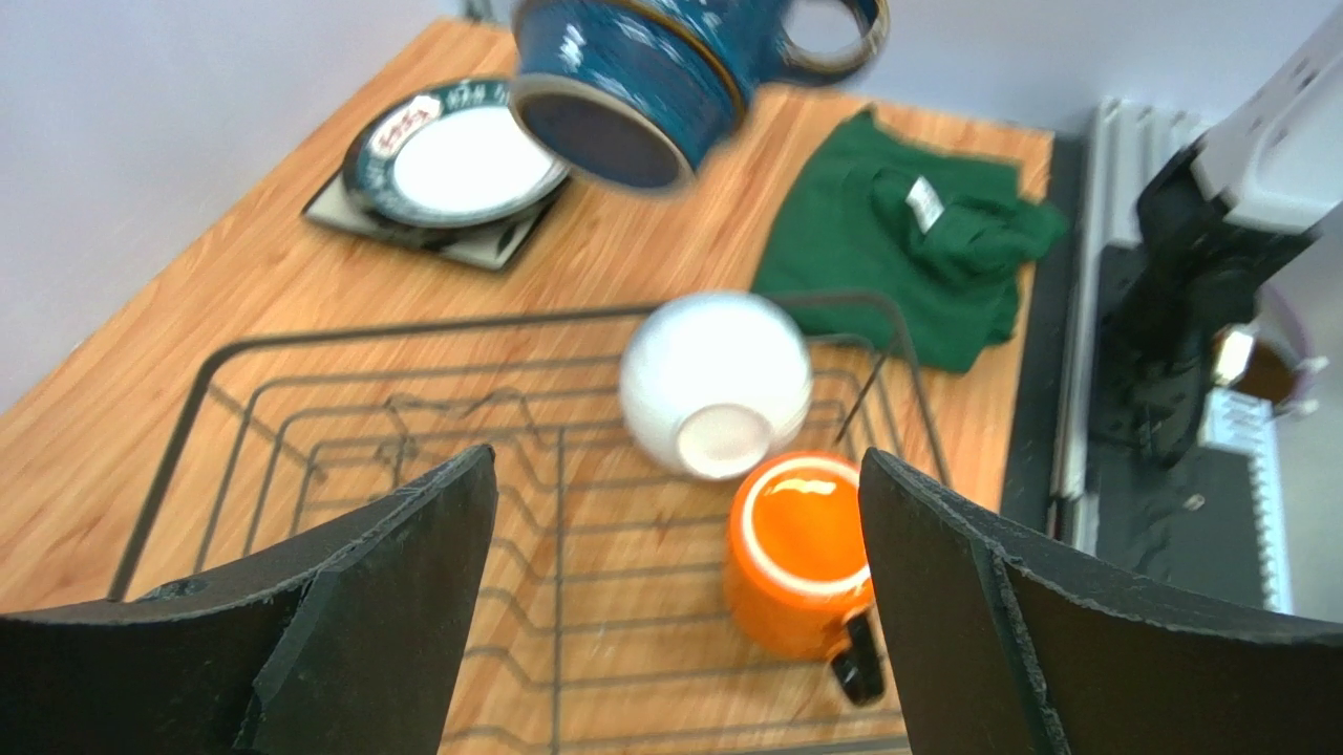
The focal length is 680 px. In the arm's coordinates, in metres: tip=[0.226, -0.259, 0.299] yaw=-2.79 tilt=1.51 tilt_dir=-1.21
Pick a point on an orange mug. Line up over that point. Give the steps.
Orange mug: pixel (794, 573)
Going straight down, the gripper lands at: (712, 721)
Gap right in the picture: about 0.041 m
Gap up in the picture: about 0.043 m
Picture right, in the arm's axes = (cos(yaw), sin(yaw)) = (cos(-2.79), sin(-2.79)) = (-0.939, -0.344)
Picture up, in the arm's axes = (-sin(yaw), cos(yaw)) = (0.344, -0.939)
Move = gap right * picture right + gap up * picture up = 0.041 * (-0.939, -0.344) + 0.043 * (0.344, -0.939) = (-0.024, -0.054) m
Goal = tip + move = (0.226, -0.259) + (-0.024, -0.054) = (0.202, -0.313) m
Length of the move = sqrt((-0.024)^2 + (-0.054)^2) = 0.059 m
Already lined up (within 0.02 m)? 0.059 >= 0.02, so no
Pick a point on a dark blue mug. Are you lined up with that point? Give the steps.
Dark blue mug: pixel (641, 69)
Going straight down, the gripper lands at: (712, 721)
Gap right in the picture: about -0.006 m
Gap up in the picture: about 0.077 m
Picture right, in the arm's axes = (cos(yaw), sin(yaw)) = (cos(-2.79), sin(-2.79)) = (-0.939, -0.344)
Picture up, in the arm's axes = (-sin(yaw), cos(yaw)) = (0.344, -0.939)
Move = gap right * picture right + gap up * picture up = -0.006 * (-0.939, -0.344) + 0.077 * (0.344, -0.939) = (0.032, -0.070) m
Goal = tip + move = (0.226, -0.259) + (0.032, -0.070) = (0.258, -0.329) m
Length of the move = sqrt(0.032^2 + (-0.070)^2) = 0.077 m
Lined up (within 0.02 m)? 0.077 >= 0.02, so no
